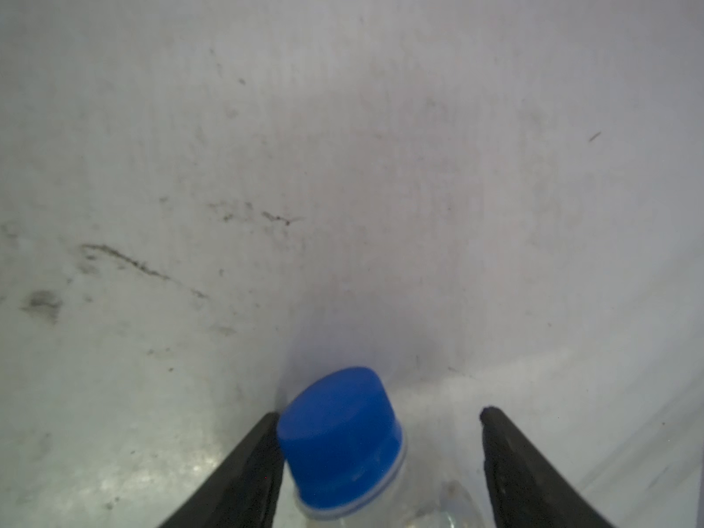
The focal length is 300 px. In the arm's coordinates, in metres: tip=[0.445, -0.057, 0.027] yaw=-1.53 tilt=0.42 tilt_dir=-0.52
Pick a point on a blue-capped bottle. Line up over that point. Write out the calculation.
Blue-capped bottle: at (342, 439)
Going straight down, the gripper lands at: (376, 424)
Error right in the picture: about -0.013 m
Error up in the picture: about 0.010 m, ignoring height (the point only appears below the landing spot because of the viewpoint)
Picture right, in the arm's axes = (cos(yaw), sin(yaw)) = (cos(-1.53), sin(-1.53)) = (0.041, -0.999)
Picture up, in the arm's axes = (-sin(yaw), cos(yaw)) = (0.999, 0.041)
Move = error right * picture right + error up * picture up = -0.013 * (0.041, -0.999) + 0.010 * (0.999, 0.041) = (0.009, 0.013) m
Target = tip + move = (0.445, -0.057) + (0.009, 0.013) = (0.454, -0.044) m
Length of the move = sqrt(0.009^2 + 0.013^2) = 0.016 m
Lined up before the move (within 0.02 m)? 0.016 < 0.02, so yes
